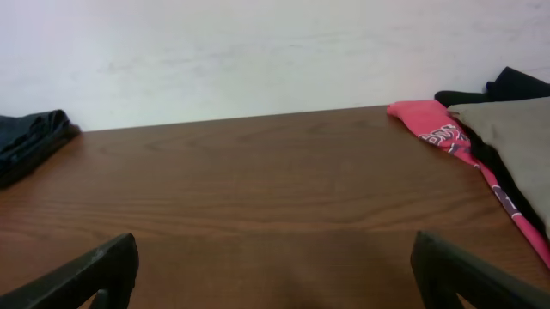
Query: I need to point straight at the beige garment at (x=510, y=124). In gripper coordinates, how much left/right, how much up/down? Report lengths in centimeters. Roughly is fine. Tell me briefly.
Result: The gripper should go 33 centimetres right and 5 centimetres down.
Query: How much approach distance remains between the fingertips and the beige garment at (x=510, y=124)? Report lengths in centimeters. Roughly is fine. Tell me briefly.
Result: Close to 30 centimetres.
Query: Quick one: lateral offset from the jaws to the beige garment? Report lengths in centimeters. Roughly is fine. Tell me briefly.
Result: Roughly 33 centimetres right for the beige garment.
